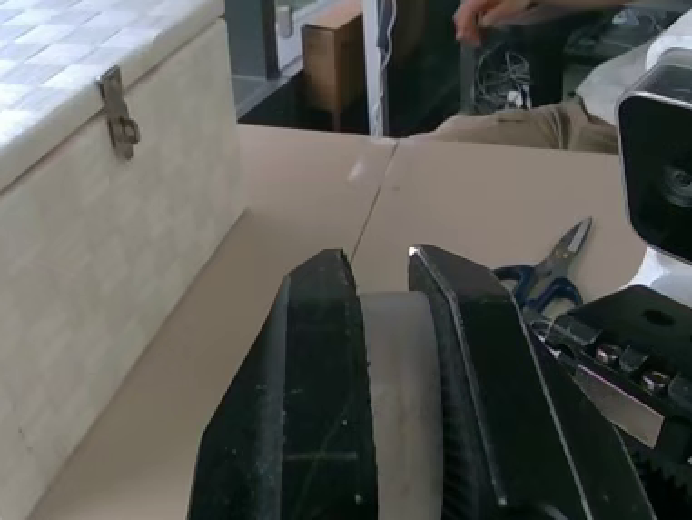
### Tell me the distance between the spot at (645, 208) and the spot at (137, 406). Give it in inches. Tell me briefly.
Roughly 12.1 inches in a straight line.

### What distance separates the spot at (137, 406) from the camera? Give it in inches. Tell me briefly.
Approximately 14.9 inches.

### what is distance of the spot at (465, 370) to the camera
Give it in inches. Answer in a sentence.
The depth is 2.8 inches.

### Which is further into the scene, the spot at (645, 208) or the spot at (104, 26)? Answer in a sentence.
My answer is the spot at (104, 26).

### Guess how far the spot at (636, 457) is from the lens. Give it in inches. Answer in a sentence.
I'd estimate 5.2 inches.

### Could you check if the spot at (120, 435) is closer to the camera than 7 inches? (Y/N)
N

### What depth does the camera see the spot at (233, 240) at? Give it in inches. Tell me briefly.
About 20.0 inches from the camera.

